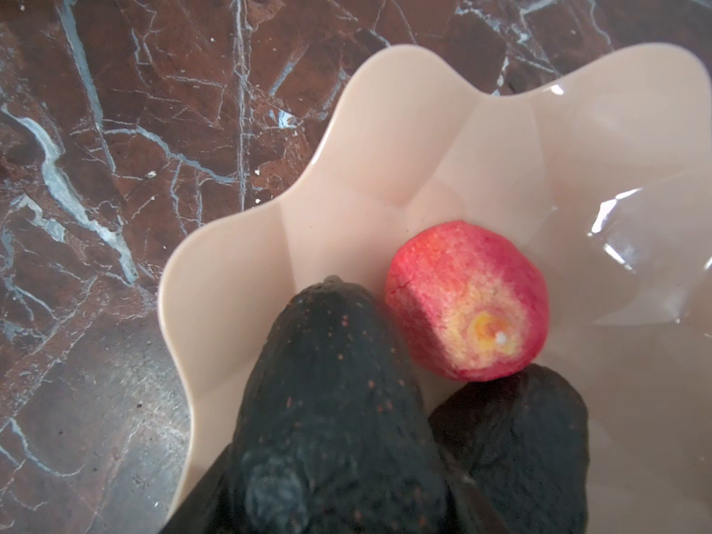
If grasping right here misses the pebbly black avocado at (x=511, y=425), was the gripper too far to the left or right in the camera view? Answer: left
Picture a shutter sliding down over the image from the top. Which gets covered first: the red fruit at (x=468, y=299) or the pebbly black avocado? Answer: the red fruit
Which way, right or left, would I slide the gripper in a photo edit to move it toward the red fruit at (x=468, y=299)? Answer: right
